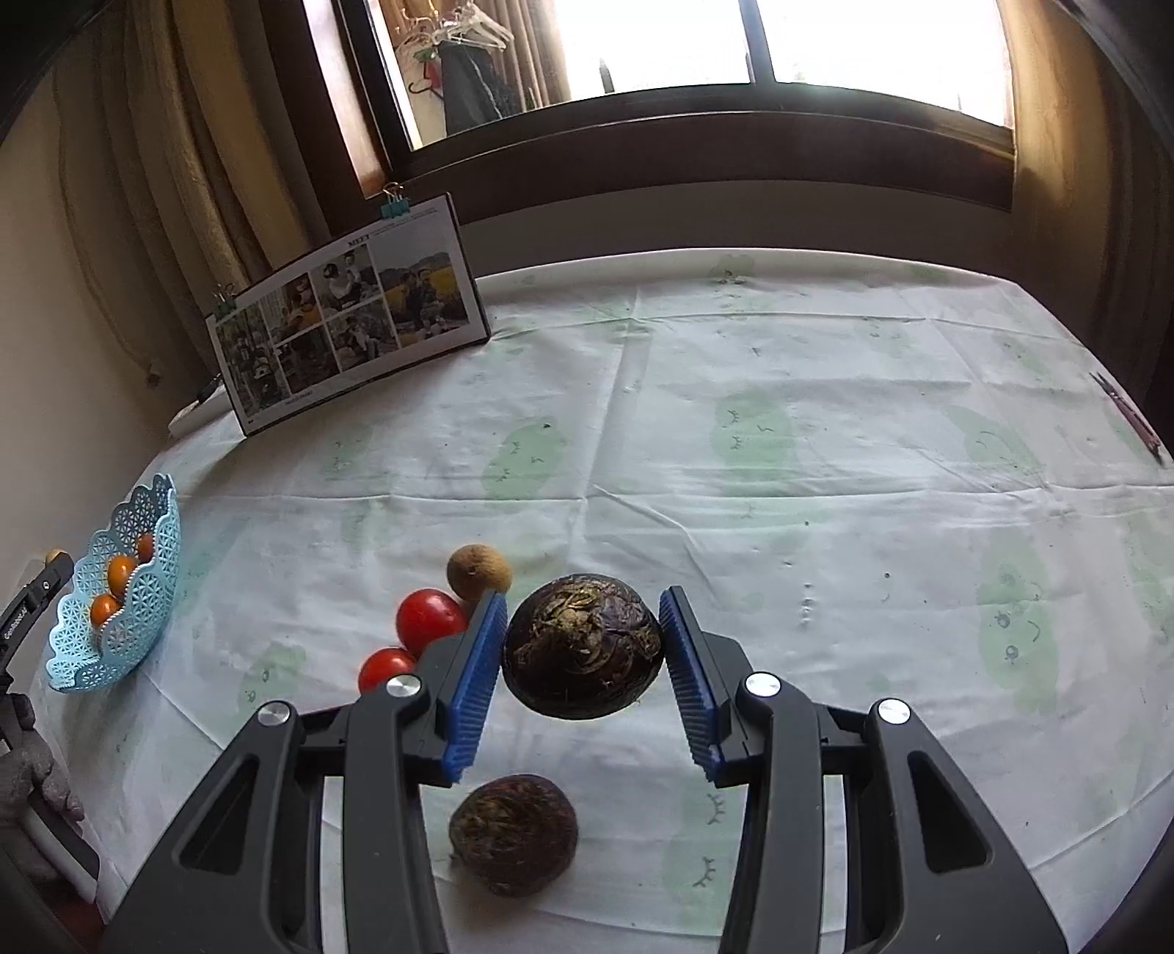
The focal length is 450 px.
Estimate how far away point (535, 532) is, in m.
0.21
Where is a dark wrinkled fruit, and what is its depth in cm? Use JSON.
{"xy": [584, 644], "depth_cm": 10.0}
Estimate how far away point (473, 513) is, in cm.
22.6
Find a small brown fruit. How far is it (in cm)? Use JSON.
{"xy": [479, 569], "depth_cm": 17.2}
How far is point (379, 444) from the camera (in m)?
0.29
